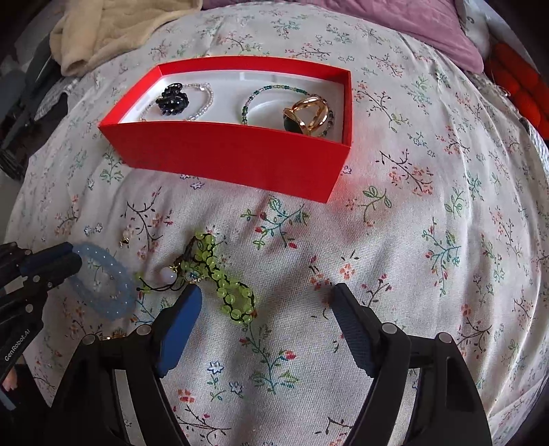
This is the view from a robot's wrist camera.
Between the spot at pixel column 161, row 349 and the red box near column 240, row 154, the lens is nearest to the spot at pixel column 161, row 349.
Of the spot at pixel column 368, row 384 and the black hair clip near column 172, row 100, the one sitting further away is the black hair clip near column 172, row 100.
Straight-line distance, the spot at pixel column 249, row 307 to the spot at pixel column 257, row 107: 13.5 cm.
The camera depth at the floral sheet near column 428, row 240 is 12.2 cm.
